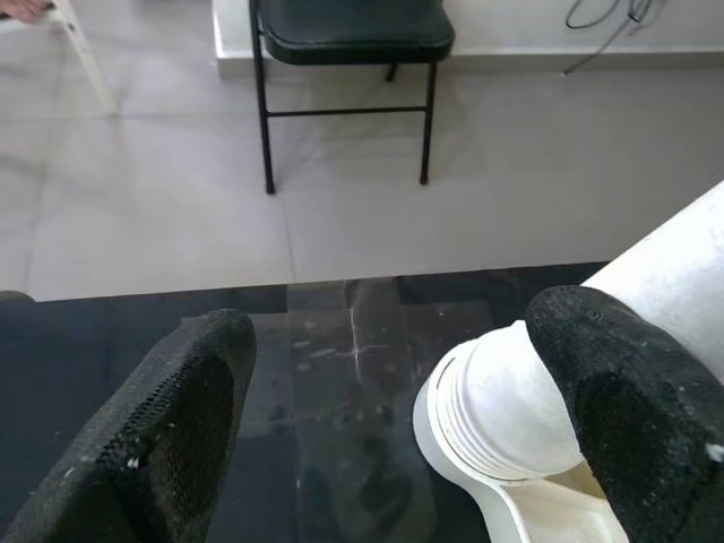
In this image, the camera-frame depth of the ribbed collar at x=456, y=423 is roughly 9.2 in.
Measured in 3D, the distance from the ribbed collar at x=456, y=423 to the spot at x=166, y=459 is 7.7 in.
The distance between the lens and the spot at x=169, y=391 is 2.6 in.
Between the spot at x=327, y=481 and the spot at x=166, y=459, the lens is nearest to the spot at x=166, y=459.
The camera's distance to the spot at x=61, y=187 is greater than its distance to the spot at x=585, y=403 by 37.4 in.
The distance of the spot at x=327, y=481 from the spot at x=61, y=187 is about 41.5 in.
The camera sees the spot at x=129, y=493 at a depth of 2.3 in.
